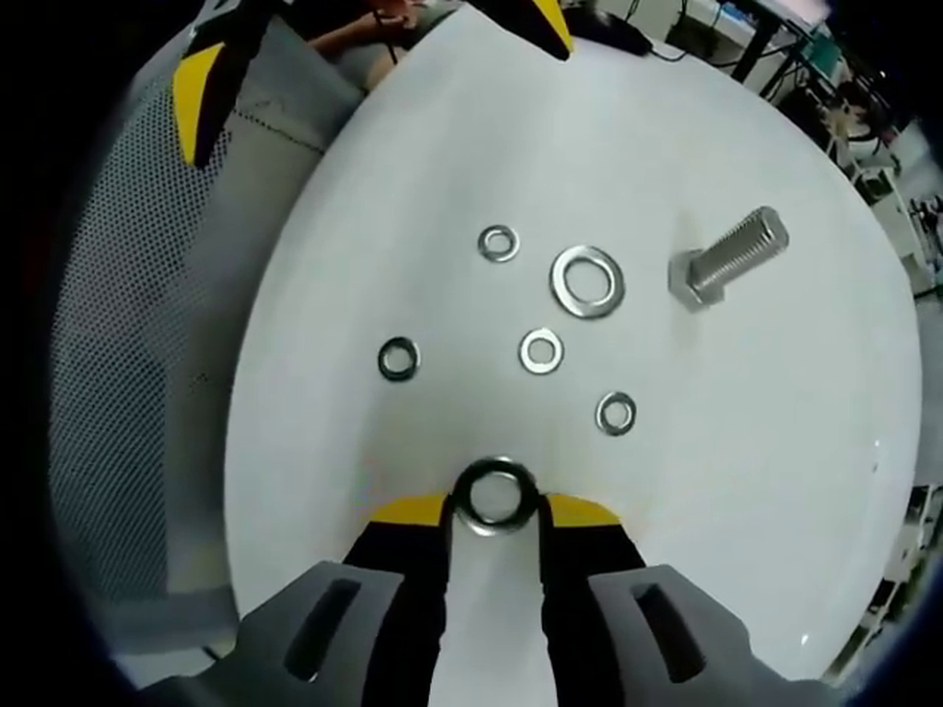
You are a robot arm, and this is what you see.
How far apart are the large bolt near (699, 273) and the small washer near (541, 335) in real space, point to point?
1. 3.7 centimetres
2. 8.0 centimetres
2

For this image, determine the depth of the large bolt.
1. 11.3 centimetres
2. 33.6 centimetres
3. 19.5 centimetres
1

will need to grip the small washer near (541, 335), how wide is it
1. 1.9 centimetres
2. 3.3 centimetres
1

